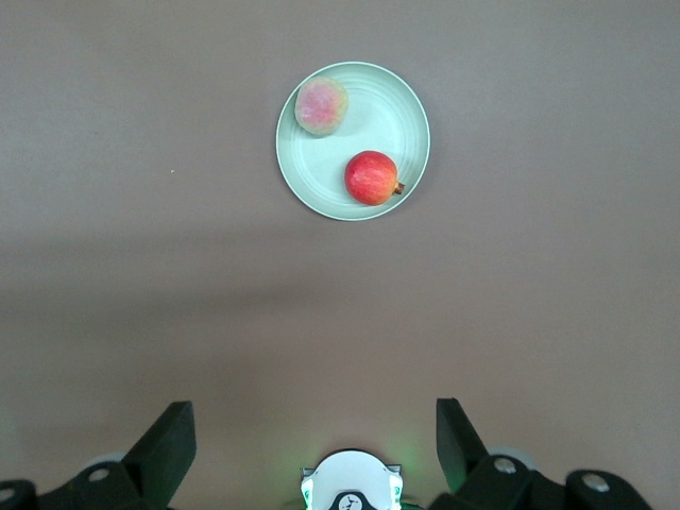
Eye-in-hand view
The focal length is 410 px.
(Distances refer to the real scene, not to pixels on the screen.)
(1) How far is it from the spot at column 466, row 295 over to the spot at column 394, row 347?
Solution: The distance separating the spot at column 466, row 295 and the spot at column 394, row 347 is roughly 14.9 centimeters.
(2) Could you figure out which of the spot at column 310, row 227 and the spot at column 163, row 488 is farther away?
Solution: Out of the spot at column 310, row 227 and the spot at column 163, row 488, the one further from the camera is the spot at column 310, row 227.
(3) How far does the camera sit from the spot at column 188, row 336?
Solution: The range from the camera to the spot at column 188, row 336 is 69.9 centimeters.
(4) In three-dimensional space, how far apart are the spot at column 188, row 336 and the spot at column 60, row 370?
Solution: The 3D distance between the spot at column 188, row 336 and the spot at column 60, row 370 comes to 24.5 centimeters.
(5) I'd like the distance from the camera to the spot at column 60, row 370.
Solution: The range from the camera to the spot at column 60, row 370 is 71.7 centimeters.
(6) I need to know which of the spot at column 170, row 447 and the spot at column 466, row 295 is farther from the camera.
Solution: Of the two, the spot at column 170, row 447 and the spot at column 466, row 295, the farther is the spot at column 466, row 295.
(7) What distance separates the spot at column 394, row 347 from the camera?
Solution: From where the picture was taken, the spot at column 394, row 347 is about 70.0 centimeters away.
